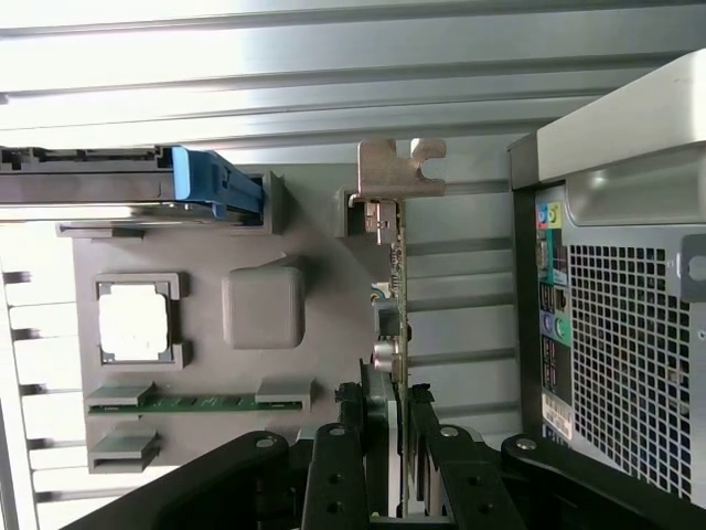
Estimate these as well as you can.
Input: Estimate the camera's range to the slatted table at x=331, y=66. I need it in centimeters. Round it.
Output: Approximately 29 cm.
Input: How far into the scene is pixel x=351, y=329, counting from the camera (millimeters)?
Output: It's roughly 302 mm from the lens.
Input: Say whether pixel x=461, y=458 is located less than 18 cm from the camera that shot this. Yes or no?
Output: Yes
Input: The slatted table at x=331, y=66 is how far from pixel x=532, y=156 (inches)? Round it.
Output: I get 6 in.
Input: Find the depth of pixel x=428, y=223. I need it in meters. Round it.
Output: Somewhere near 0.30 m.
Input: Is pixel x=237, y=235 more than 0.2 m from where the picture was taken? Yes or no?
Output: Yes
